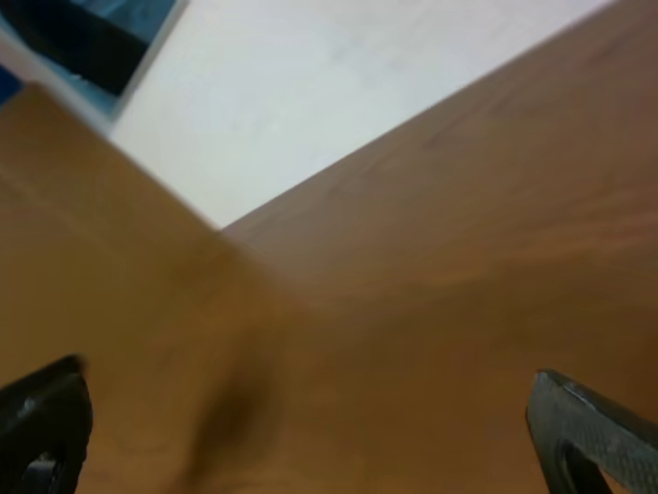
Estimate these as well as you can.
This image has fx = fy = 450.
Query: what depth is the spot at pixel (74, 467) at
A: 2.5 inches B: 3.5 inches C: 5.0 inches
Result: B
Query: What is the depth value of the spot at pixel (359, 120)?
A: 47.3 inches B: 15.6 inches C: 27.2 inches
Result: C
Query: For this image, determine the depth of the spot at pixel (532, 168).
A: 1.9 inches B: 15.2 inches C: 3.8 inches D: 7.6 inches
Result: B
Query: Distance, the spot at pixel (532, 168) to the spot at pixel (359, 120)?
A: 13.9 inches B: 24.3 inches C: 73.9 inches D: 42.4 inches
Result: A
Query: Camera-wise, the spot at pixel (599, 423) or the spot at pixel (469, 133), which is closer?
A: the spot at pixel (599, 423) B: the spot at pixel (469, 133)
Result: A
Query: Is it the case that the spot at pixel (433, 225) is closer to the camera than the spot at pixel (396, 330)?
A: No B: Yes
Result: A
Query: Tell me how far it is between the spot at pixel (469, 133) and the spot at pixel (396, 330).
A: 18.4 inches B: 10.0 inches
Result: B
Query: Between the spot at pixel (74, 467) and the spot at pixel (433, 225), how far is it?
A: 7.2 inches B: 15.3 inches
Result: B
